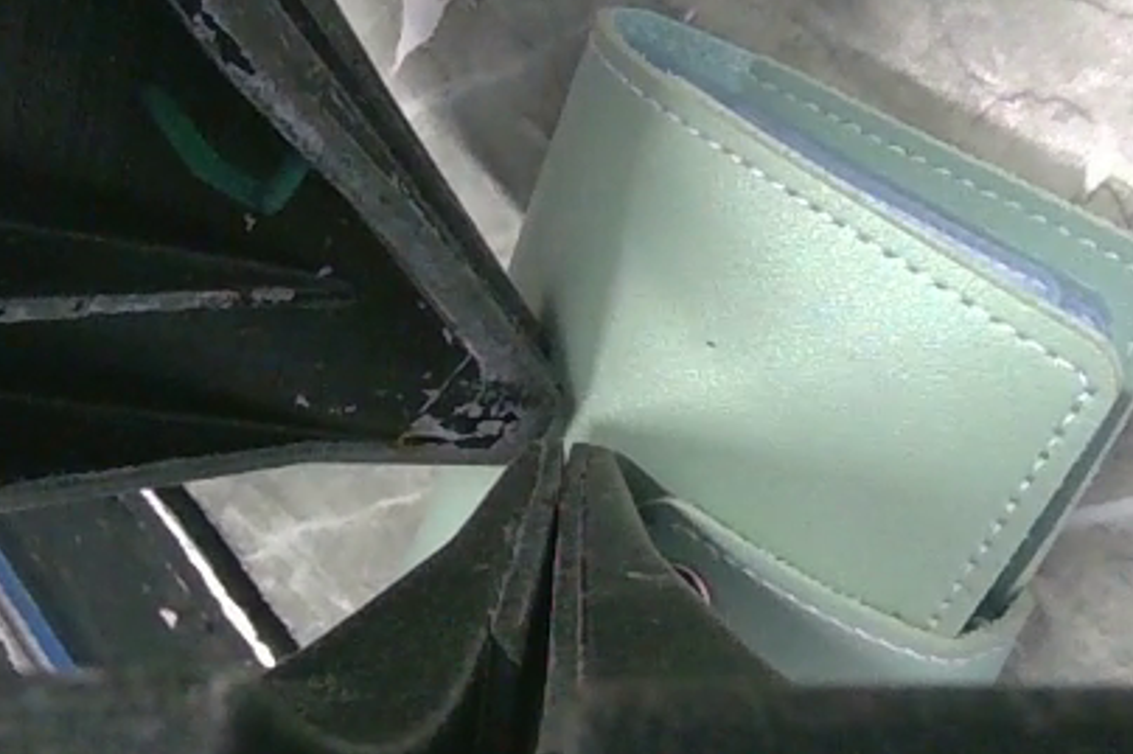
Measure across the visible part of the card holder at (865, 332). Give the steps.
Physical span ≈ 7.2 cm
Opposite edges: (519, 241), (1067, 506)
Apparent span = √((1067 - 519)² + (506 - 241)²) = 609 px
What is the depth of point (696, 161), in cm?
13.4
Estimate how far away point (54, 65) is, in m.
0.103
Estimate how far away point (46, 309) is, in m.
0.111
